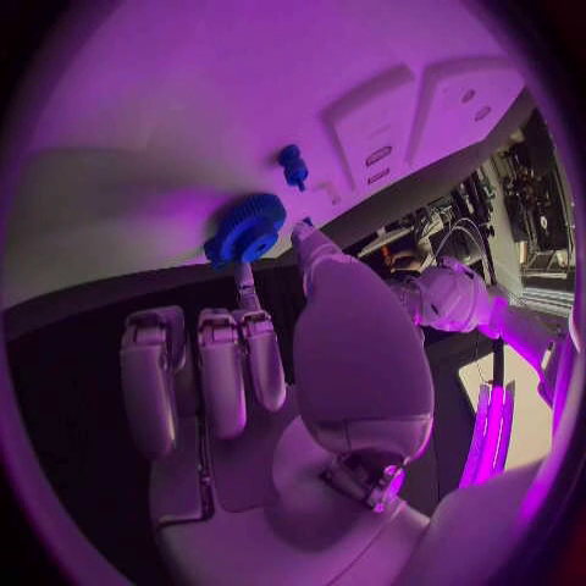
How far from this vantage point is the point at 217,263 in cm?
14.0

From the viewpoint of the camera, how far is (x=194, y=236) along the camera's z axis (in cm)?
11.9

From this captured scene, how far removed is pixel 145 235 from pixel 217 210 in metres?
0.053

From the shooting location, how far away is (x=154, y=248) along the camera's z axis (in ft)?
0.334

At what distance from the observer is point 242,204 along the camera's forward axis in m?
0.111

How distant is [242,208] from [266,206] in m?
0.018

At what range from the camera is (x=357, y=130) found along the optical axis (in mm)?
73

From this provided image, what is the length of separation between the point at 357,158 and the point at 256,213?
81 millimetres

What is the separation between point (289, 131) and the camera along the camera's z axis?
71 mm

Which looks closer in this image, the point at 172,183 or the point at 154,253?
the point at 172,183

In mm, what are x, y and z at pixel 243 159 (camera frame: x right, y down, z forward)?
(-24, -59, 77)

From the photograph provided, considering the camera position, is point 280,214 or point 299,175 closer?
point 299,175

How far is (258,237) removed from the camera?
118 millimetres

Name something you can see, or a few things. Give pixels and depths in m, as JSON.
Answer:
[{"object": "gear", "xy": [249, 227], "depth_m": 0.118}]

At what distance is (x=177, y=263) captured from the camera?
14.3 centimetres

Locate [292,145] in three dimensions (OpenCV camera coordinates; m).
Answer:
(0.002, -0.068, 0.081)

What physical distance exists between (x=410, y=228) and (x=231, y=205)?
1.548m

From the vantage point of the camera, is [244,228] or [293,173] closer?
[293,173]
